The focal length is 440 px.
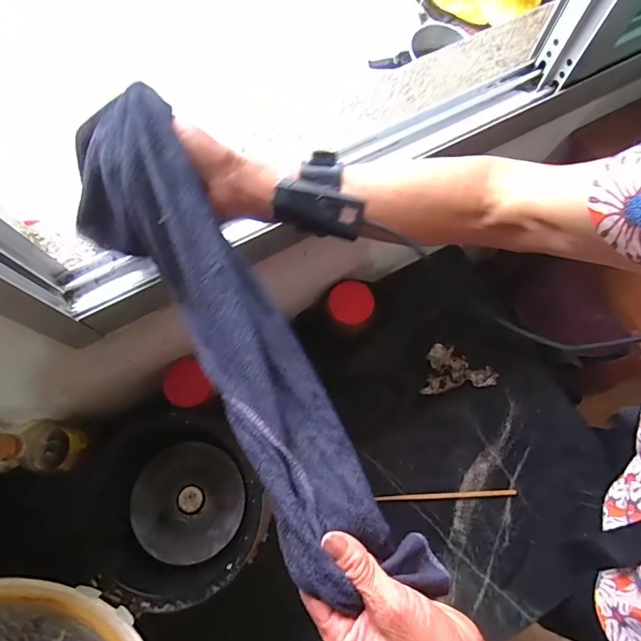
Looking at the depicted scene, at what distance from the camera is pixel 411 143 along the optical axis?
0.567 meters

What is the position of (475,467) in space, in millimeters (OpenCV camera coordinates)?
(265, 252, 753)

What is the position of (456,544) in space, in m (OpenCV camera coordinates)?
(0.220, 0.363, 0.715)

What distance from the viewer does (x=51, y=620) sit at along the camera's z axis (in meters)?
0.456

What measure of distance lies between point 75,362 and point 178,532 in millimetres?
295

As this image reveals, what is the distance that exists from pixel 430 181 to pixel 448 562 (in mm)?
622

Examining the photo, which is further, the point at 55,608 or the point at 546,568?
the point at 546,568

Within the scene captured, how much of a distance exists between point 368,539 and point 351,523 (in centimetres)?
1.8

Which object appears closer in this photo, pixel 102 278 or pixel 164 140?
pixel 164 140

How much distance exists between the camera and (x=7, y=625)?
424mm

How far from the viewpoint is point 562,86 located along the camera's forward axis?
548 millimetres

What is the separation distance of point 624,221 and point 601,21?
0.379 meters

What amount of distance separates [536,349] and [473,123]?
0.481 metres

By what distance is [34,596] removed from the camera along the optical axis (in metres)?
0.472

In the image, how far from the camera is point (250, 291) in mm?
374

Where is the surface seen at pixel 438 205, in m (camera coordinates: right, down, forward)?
(0.093, -0.090, 0.347)

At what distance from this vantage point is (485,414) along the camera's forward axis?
0.780m

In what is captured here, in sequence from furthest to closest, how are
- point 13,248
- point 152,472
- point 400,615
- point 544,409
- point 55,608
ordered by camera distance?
point 544,409
point 152,472
point 55,608
point 13,248
point 400,615

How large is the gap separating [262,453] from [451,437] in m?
0.544

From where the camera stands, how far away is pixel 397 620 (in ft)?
0.839

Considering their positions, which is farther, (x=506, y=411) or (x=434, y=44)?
(x=434, y=44)

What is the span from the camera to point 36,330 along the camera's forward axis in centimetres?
42.2

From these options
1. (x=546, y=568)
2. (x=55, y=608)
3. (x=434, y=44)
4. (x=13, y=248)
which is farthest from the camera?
(x=434, y=44)
